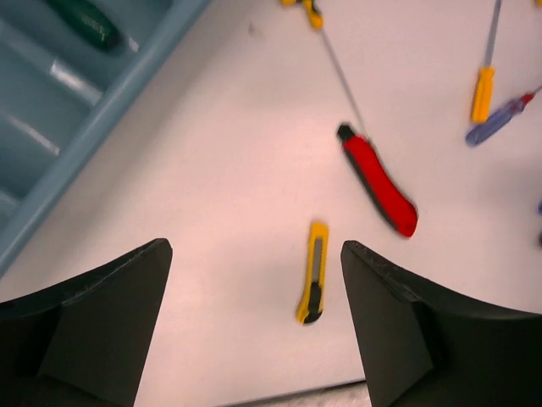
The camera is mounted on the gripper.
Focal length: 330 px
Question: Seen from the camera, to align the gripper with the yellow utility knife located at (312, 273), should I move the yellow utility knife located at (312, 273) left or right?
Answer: left

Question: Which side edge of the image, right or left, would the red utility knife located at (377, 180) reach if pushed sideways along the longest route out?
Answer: left

